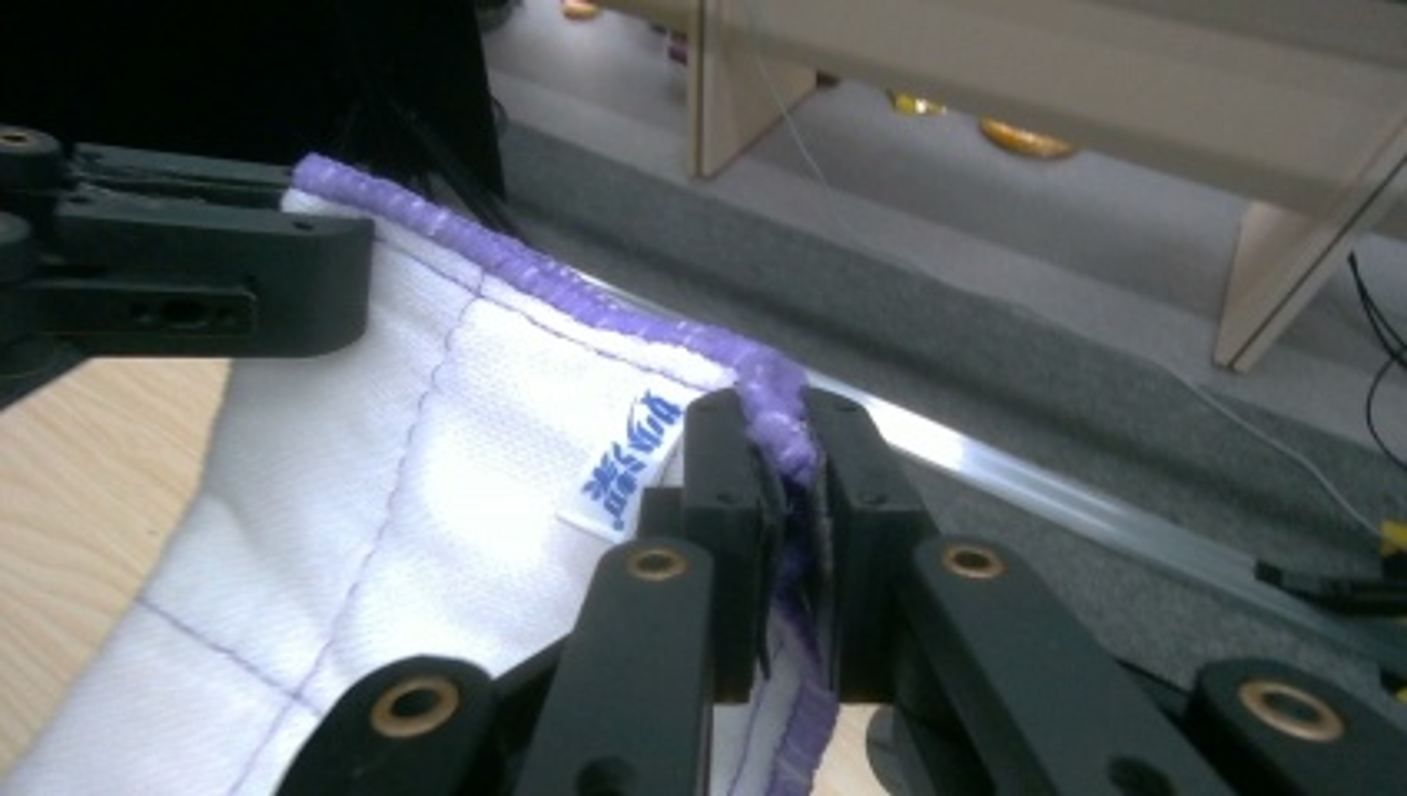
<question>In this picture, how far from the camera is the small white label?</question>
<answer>9.9 cm or so.</answer>
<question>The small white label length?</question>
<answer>Looks like 2.3 cm.</answer>
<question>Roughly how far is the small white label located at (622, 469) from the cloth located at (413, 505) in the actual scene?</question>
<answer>It's about 3.4 cm.</answer>
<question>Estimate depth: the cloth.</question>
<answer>10.7 cm from the camera.</answer>
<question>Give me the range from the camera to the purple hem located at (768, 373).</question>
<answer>That's 10.0 cm.</answer>
